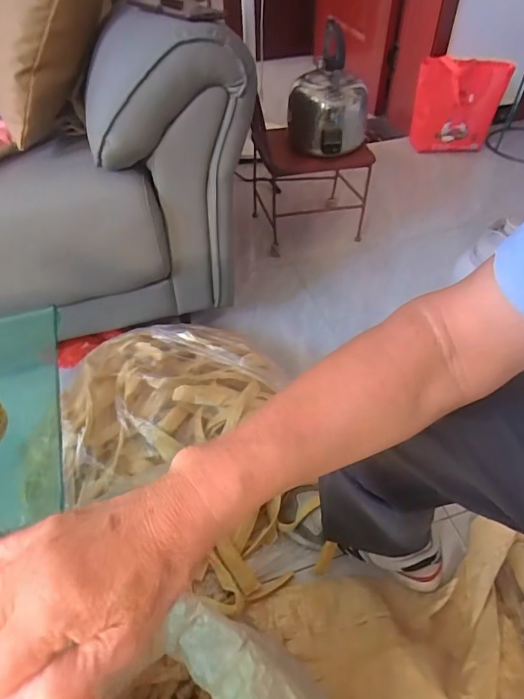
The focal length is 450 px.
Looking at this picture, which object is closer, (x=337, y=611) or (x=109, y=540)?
(x=109, y=540)

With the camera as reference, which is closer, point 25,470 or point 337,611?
point 337,611

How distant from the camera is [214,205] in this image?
2.904 ft

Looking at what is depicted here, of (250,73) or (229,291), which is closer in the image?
(250,73)

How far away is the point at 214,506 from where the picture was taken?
25.4 cm

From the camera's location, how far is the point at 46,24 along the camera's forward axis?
0.69m

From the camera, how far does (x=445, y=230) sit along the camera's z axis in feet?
5.09

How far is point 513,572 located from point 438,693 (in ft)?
0.78

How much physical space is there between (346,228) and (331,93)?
392mm

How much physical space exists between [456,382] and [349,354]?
8.1 centimetres

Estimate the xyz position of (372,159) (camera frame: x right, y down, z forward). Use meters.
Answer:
(0.316, -0.542, 1.283)

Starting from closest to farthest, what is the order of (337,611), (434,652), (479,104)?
(434,652)
(337,611)
(479,104)

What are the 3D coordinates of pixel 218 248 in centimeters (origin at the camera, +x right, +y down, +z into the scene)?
(-9.2, -21.4, 94.7)

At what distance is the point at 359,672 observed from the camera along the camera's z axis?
62.0 cm

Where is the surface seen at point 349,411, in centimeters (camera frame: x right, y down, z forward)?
(5.9, 4.2, 30.4)

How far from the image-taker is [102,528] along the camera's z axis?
0.24m

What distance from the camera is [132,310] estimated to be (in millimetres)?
976

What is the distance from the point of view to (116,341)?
925mm

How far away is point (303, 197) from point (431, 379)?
1495 mm

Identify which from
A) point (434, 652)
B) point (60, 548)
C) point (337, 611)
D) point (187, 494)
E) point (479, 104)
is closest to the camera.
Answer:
point (60, 548)

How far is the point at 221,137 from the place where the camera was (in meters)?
0.80

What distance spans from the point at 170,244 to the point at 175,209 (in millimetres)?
66

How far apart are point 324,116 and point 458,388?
1.13 meters
